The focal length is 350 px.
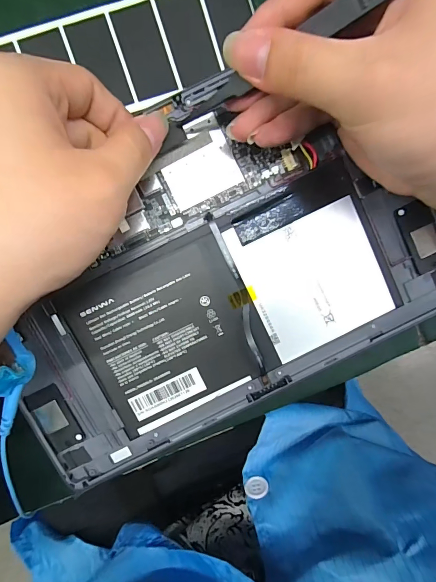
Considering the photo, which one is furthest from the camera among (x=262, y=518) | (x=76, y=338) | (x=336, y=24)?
(x=262, y=518)

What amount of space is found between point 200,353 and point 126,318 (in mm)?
46

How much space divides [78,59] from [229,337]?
0.589 ft

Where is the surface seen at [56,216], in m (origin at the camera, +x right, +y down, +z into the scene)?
(-0.056, -0.025, 0.126)

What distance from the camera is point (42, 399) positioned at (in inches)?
7.72

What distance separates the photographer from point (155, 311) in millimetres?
197

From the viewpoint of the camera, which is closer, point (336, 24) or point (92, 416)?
point (336, 24)

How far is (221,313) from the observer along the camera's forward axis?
19.9cm

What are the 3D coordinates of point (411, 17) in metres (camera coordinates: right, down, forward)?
(0.067, -0.095, 0.131)

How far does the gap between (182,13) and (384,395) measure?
113.5 cm

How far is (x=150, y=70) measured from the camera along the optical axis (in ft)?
0.710

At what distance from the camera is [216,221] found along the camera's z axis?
19.6 centimetres

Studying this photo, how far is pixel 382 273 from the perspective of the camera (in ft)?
0.668

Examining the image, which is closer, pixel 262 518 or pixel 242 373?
pixel 242 373

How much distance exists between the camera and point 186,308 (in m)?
0.198

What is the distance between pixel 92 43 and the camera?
21.3cm

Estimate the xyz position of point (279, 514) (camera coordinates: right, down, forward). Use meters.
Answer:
(0.047, 0.174, 0.262)

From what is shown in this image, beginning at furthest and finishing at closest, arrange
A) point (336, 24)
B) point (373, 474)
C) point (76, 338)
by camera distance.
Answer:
1. point (373, 474)
2. point (76, 338)
3. point (336, 24)

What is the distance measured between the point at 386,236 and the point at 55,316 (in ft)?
0.625

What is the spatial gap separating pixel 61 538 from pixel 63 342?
11.37 inches

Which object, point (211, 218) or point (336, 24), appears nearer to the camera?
point (336, 24)

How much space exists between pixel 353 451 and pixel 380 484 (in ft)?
0.132

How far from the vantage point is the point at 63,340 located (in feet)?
0.645
